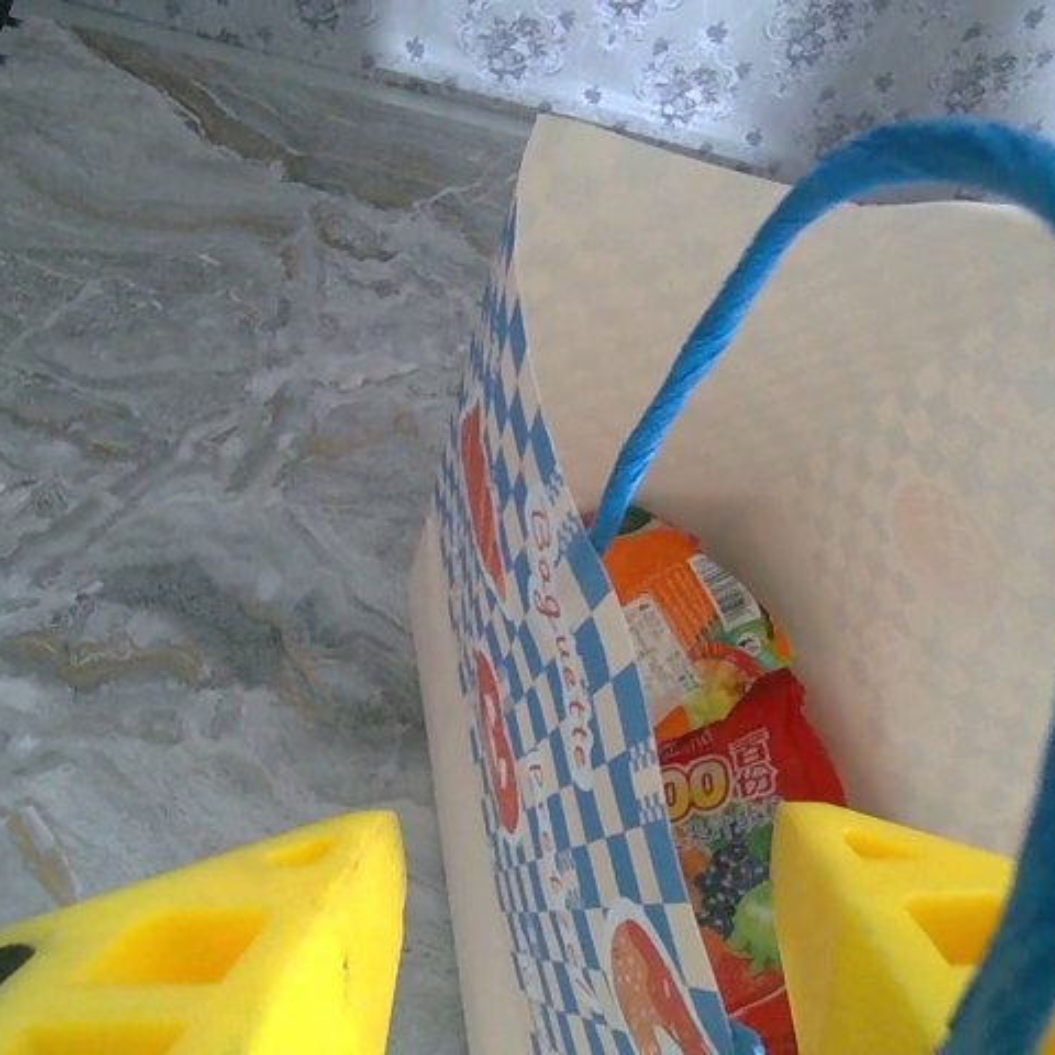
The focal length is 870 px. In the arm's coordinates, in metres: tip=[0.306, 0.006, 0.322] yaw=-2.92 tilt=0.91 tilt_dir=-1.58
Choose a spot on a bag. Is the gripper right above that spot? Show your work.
Bag: pixel (875, 460)
Going straight down, the gripper lands at: (381, 906)
Offset right in the picture ≈ 0.153 m
Offset up in the picture ≈ 0.147 m
Picture right, in the arm's axes = (cos(yaw), sin(yaw)) = (cos(-2.92), sin(-2.92)) = (-0.976, -0.220)
Picture up, in the arm's axes = (-sin(yaw), cos(yaw)) = (0.220, -0.976)
Move = offset right × picture right + offset up × picture up = 0.153 × (-0.976, -0.220) + 0.147 × (0.220, -0.976) = (-0.117, -0.177) m
Target = tip + move = (0.306, 0.006) + (-0.117, -0.177) = (0.189, -0.171) m
Length of the move = √((-0.117)² + (-0.177)²) = 0.212 m
Lined up (within 0.02 m)? 0.212 ≥ 0.02, so no
